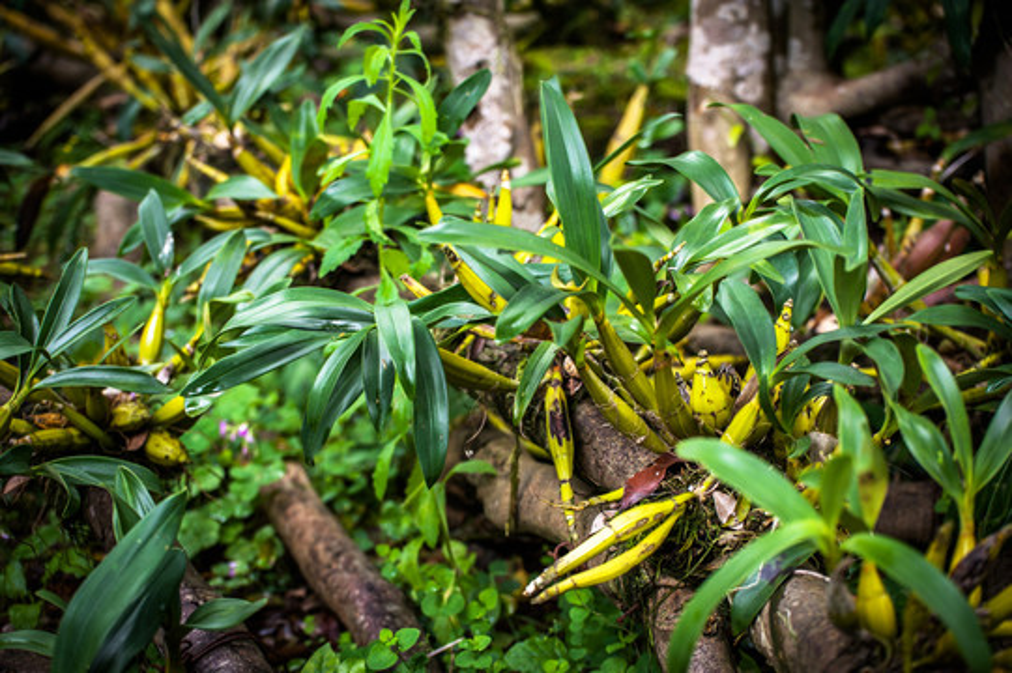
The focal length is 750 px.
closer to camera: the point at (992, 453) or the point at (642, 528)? Should be the point at (992, 453).
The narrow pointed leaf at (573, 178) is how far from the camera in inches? Roughly 20.0 inches from the viewpoint.
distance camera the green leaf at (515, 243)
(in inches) 18.7 inches from the camera.
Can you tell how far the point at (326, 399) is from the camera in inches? It's roughly 20.7 inches from the lens.
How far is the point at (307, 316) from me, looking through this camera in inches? I'd say 21.1 inches.
